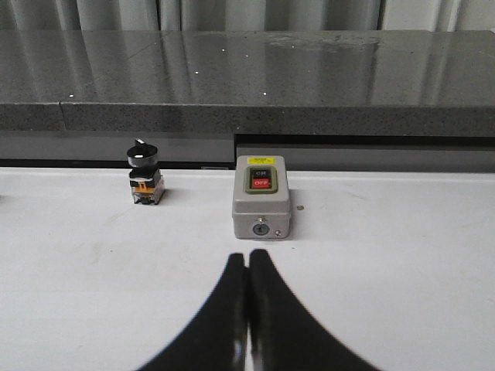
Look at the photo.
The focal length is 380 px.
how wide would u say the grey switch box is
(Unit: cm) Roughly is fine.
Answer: 5
